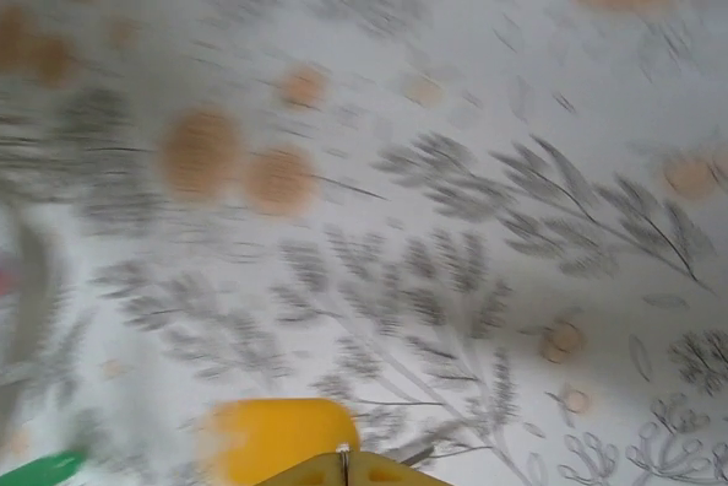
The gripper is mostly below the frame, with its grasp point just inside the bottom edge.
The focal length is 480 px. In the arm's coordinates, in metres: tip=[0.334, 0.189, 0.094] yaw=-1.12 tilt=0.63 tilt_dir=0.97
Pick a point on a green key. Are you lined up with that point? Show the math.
Green key: pixel (23, 481)
Where the gripper would land if lowered straight down: (421, 415)
Error right in the picture ≈ -0.166 m
Error up in the picture ≈ -0.031 m
Picture right, in the arm's axes = (cos(yaw), sin(yaw)) = (cos(-1.12), sin(-1.12)) = (0.436, -0.900)
Picture up, in the arm's axes = (-sin(yaw), cos(yaw)) = (0.900, 0.436)
Move = error right × picture right + error up × picture up = -0.166 × (0.436, -0.900) + (-0.031) × (0.900, 0.436) = (-0.100, 0.136) m
New position = tip + move = (0.334, 0.189) + (-0.100, 0.136) = (0.234, 0.325) m
Distance to move = √((-0.100)² + 0.136²) = 0.169 m
Lined up (within 0.02 m)? 0.169 ≥ 0.02, so no
